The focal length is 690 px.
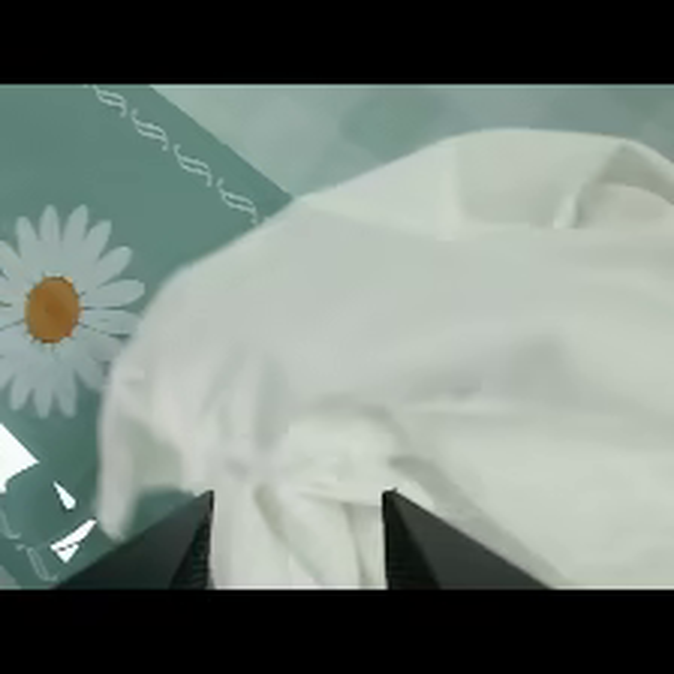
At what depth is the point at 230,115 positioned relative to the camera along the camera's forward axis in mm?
373

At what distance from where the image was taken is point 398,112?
0.34 metres

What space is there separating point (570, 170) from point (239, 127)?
0.17 m

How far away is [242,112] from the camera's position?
371 millimetres

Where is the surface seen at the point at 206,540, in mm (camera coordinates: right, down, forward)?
(-22, 43, 179)

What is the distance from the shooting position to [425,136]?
34.1 centimetres

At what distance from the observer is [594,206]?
302mm

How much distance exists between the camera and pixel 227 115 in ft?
1.23

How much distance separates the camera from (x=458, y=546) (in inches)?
6.01

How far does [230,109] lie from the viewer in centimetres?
37.3

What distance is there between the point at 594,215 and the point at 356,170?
0.12 m

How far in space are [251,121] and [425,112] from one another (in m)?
0.09

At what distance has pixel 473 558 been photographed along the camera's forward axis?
5.77 inches

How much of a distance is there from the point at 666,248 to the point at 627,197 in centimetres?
3.0

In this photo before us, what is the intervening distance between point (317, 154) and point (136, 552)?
263mm

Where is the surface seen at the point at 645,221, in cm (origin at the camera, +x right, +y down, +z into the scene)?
(15.2, -6.7, 29.9)

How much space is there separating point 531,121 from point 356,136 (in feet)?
0.27

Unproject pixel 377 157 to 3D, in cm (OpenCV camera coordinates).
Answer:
(4.3, -11.0, 34.8)
